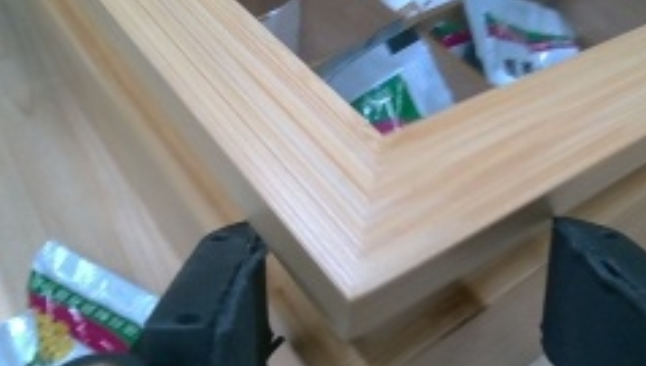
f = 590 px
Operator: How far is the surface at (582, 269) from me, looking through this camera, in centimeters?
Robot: The surface at (582, 269) sits about 8.2 cm away.
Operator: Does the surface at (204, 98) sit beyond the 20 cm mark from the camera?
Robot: no
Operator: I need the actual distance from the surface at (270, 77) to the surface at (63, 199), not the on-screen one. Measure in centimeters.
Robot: approx 15.8 cm
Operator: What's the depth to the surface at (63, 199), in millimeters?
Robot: 235 mm or so.
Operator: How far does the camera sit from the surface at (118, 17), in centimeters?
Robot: 12.4 cm.
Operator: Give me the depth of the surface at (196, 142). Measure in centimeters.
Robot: Close to 10.4 cm.
